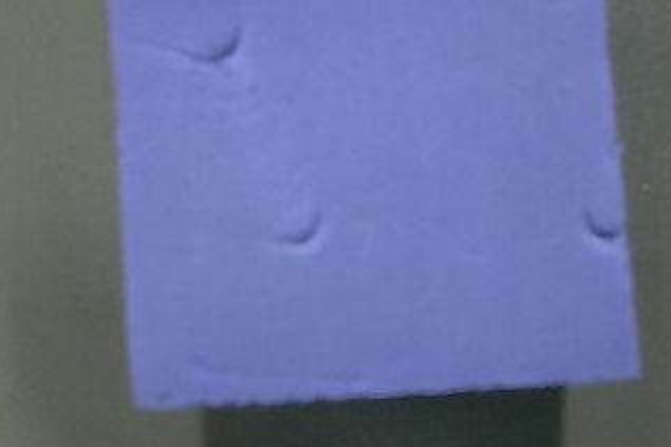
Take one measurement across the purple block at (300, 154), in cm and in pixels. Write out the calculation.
True size ≈ 5.9 cm
Edge pixels: (121, 166), (616, 135)
Apparent size = sqrt((616 - 121)^2 + (166 - 135)^2) = 496 px
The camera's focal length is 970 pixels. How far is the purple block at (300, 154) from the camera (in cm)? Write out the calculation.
Depth = focal length * true size / apparent size = 970 * 5.9 / 496 = 11.5 cm
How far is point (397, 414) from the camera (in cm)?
17.4
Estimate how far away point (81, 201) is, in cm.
17.5
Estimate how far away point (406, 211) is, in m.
0.115
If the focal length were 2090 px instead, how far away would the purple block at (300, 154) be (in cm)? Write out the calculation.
Depth = focal length * true size / apparent size = 2090 * 5.9 / 496 = 24.9 cm
